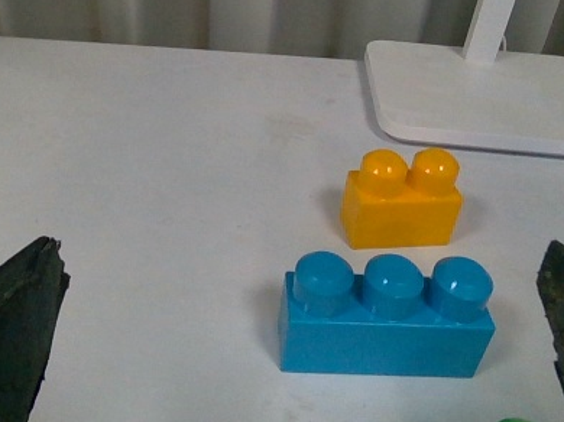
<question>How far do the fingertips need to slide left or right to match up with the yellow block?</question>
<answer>Right: 8 cm.</answer>
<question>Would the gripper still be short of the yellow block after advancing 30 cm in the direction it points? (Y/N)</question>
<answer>N.</answer>
